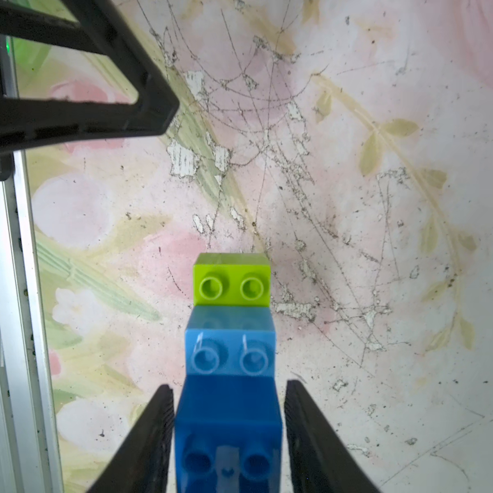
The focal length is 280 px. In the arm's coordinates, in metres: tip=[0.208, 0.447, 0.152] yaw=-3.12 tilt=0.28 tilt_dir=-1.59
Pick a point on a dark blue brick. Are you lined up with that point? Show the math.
Dark blue brick: pixel (228, 418)
Spot straight below the gripper: (227, 398)
Gap right in the picture ≈ 0.000 m
Gap up in the picture ≈ 0.005 m, ignoring height (the point only appears below the landing spot because of the viewpoint)
Picture right, in the arm's axes = (cos(yaw), sin(yaw)) = (cos(-3.12), sin(-3.12)) = (-1.000, -0.022)
Picture up, in the arm's axes = (-sin(yaw), cos(yaw)) = (0.022, -1.000)
Move = gap right × picture right + gap up × picture up = 0.000 × (-1.000, -0.022) + 0.005 × (0.022, -1.000) = (0.000, -0.005) m
New position = tip + move = (0.208, 0.447) + (0.000, -0.005) = (0.208, 0.442) m
Distance to move = √(0.000² + (-0.005)²) = 0.005 m
Lined up (within 0.02 m)? 0.005 < 0.02, so yes
